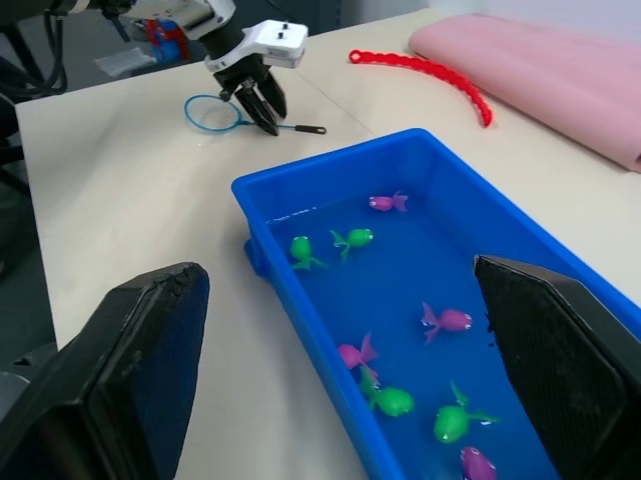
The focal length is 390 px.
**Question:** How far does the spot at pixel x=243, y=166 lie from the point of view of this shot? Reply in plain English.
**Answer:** Looks like 17.6 inches.

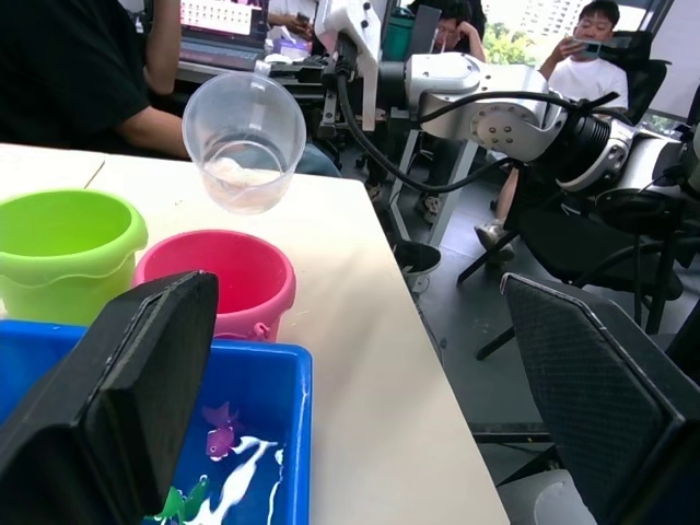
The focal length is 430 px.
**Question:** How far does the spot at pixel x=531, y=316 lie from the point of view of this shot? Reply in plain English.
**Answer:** Looks like 3.4 inches.

